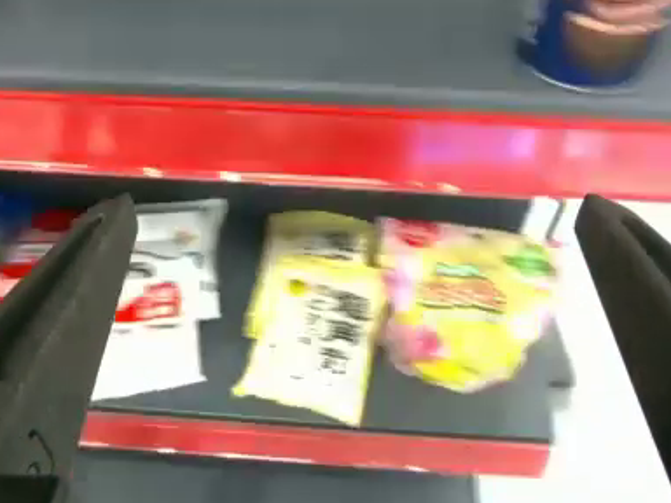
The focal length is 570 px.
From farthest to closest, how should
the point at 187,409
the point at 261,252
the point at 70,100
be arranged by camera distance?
the point at 261,252 > the point at 187,409 > the point at 70,100

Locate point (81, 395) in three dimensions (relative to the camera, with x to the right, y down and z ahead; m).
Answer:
(-0.043, 0.024, 0.095)

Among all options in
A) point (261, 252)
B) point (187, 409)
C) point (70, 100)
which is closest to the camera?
point (70, 100)

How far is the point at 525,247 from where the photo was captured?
559 millimetres

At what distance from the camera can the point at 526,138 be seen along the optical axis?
0.281m

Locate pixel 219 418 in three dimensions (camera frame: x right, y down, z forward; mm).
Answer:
(-126, 179, 618)

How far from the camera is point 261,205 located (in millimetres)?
790

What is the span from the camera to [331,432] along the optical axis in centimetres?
63.0

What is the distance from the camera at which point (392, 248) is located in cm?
56.7

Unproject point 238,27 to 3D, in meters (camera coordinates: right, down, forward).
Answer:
(-0.054, -0.125, 0.313)

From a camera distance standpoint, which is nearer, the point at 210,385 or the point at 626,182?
the point at 626,182

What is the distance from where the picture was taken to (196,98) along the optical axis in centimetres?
27.2

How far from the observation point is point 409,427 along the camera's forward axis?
2.133ft

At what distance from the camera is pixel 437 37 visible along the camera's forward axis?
312 millimetres

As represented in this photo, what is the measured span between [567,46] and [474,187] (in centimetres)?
7.8

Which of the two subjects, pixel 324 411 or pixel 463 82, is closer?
pixel 463 82

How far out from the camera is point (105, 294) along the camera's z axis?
10.6cm

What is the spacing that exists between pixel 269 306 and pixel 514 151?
1.485 feet

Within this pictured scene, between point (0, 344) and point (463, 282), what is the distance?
52.7 cm

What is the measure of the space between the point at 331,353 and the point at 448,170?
1.335 feet

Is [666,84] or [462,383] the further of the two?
[462,383]

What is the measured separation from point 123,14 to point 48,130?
0.089 meters

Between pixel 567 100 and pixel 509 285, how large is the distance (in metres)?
0.318
